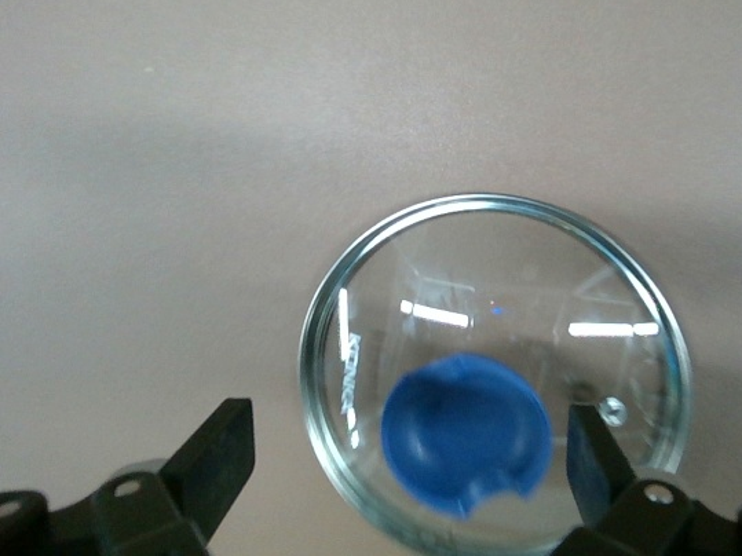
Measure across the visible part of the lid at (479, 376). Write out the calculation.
Actual span ≈ 17.4 cm
Opposite edges: (328, 475), (643, 271)
Span in the image = √((643 - 328)² + (475 - 271)²) = 375 px
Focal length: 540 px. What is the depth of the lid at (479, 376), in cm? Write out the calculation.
Depth = focal length × actual span / span in the image = 540 × 17.4 / 375 = 25.1 cm
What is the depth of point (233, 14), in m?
0.25
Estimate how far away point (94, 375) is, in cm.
28.2
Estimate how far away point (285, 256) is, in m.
0.26
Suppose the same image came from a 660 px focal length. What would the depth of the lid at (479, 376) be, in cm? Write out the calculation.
Depth = focal length × actual span / span in the image = 660 × 17.4 / 375 = 30.6 cm
